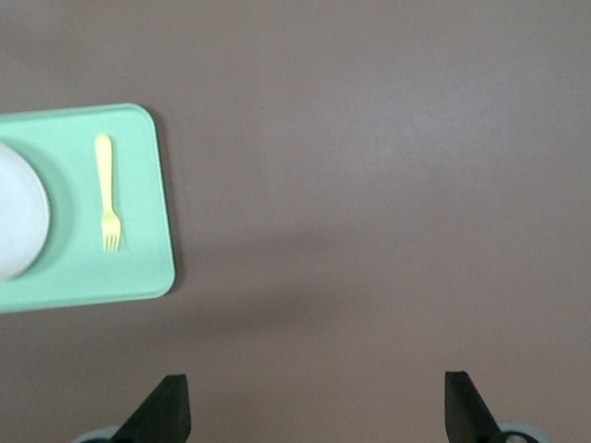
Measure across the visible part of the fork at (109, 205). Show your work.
Real span ≈ 16.0 cm
Edge pixels: (103, 135), (113, 251)
Span in the image = √((113 − 103)² + (251 − 135)²) = 116 px
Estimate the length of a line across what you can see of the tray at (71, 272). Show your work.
Real span ≈ 27.0 cm
Edge pixels: (63, 110), (80, 305)
Span in the image = √((80 − 63)² + (305 − 110)²) = 196 px
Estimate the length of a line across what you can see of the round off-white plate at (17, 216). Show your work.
Real span ≈ 16.8 cm
Edge pixels: (16, 153), (16, 274)
Span in the image = 274 − 153 = 121 px
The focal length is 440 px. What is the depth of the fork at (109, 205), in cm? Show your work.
Depth = focal length × real span ÷ span in the image = 440 × 16.0 ÷ 116 = 60.7 cm
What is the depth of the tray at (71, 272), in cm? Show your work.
Depth = focal length × real span ÷ span in the image = 440 × 27.0 ÷ 196 = 60.6 cm
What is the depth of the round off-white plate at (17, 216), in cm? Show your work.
Depth = focal length × real span ÷ span in the image = 440 × 16.8 ÷ 121 = 61.1 cm
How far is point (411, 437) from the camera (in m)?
0.633
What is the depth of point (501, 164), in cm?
59.1
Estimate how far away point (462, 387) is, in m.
0.133
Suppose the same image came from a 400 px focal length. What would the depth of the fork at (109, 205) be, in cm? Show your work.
Depth = focal length × real span ÷ span in the image = 400 × 16.0 ÷ 116 = 55.2 cm
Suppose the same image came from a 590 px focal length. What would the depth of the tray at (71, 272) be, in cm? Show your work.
Depth = focal length × real span ÷ span in the image = 590 × 27.0 ÷ 196 = 81.3 cm
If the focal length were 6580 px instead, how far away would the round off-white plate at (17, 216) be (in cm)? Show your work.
Depth = focal length × real span ÷ span in the image = 6580 × 16.8 ÷ 121 = 913.6 cm
